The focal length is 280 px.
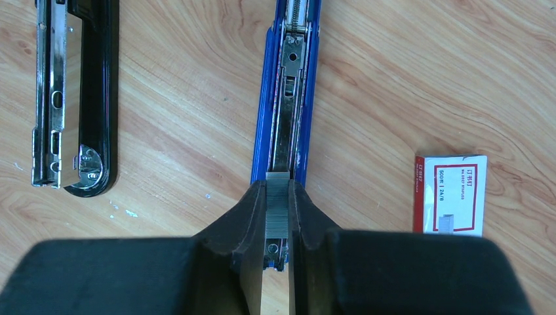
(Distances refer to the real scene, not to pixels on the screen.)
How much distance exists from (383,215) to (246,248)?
5.85 inches

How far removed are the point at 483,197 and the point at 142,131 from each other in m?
0.222

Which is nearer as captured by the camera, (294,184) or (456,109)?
(294,184)

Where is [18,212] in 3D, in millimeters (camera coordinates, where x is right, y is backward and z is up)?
(-174, -189, -39)

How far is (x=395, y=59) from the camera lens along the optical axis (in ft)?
0.582

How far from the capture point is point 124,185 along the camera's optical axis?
18.7 centimetres

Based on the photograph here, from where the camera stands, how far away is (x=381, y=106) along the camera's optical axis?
181 mm

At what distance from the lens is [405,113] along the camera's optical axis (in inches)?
7.16

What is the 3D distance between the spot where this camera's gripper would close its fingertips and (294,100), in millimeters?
51

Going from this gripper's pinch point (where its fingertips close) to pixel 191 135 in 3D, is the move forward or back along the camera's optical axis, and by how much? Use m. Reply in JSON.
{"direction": "forward", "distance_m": 0.033}

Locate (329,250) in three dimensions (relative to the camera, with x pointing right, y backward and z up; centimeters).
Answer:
(0.7, -3.7, -1.2)

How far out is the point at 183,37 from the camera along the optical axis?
6.87 inches

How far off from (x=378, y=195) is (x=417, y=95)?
70 mm

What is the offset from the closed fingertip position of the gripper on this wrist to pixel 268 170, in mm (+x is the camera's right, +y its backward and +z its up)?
(2, -8, 10)

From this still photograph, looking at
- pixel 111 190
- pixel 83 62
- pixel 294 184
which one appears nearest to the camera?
pixel 294 184

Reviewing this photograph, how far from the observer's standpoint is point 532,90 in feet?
0.592

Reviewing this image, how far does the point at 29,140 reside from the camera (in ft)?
0.598

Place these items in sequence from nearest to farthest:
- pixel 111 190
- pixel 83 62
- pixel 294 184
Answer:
pixel 294 184
pixel 83 62
pixel 111 190

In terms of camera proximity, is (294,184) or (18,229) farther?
(18,229)

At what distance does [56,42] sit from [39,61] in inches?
0.53

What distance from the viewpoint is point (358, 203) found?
190 millimetres

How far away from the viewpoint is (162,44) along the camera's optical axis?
175mm

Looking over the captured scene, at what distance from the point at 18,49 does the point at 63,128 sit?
7.2 centimetres

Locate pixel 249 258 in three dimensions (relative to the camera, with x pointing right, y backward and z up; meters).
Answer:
(-0.006, -0.069, -0.025)

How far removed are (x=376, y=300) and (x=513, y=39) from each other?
0.222 meters

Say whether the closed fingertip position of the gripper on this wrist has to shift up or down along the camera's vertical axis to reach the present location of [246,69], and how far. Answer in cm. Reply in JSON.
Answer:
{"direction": "up", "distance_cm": 7.2}

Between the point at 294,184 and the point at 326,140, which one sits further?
the point at 326,140
